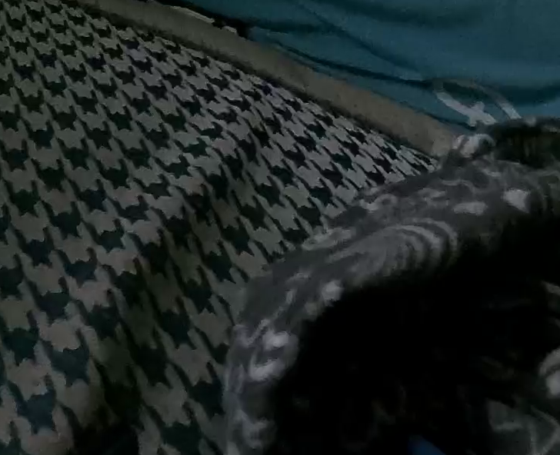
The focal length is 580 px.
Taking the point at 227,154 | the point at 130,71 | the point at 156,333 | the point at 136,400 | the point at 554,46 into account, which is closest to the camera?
the point at 136,400

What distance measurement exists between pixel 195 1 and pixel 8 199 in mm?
278

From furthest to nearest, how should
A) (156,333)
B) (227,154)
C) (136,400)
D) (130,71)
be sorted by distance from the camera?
(130,71) > (227,154) > (156,333) > (136,400)

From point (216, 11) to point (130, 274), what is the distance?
30.2 cm

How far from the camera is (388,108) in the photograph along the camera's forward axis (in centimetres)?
44.0

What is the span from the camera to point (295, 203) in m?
0.318

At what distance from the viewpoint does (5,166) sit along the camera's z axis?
26.2 centimetres

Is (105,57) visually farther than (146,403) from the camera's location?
Yes

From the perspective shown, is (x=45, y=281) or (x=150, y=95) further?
(x=150, y=95)

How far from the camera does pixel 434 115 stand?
44.1 cm

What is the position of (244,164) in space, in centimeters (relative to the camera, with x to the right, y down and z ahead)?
(-2.0, -3.5, 32.3)

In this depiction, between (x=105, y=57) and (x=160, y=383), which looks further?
(x=105, y=57)

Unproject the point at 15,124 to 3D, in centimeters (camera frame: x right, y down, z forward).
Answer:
(-14.3, -6.0, 28.8)

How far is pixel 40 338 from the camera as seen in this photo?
19.7 centimetres

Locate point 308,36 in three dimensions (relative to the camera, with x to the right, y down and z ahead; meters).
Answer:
(0.023, -0.156, 0.450)

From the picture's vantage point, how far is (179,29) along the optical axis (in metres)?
0.428

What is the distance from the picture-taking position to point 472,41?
0.424 metres

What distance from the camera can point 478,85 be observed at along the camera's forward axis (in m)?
0.430

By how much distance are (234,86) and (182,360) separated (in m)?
0.234

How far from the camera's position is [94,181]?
10.98 inches

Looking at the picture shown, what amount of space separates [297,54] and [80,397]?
1.142 ft

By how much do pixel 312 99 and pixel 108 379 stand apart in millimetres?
295

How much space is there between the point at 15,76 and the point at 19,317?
0.604 feet
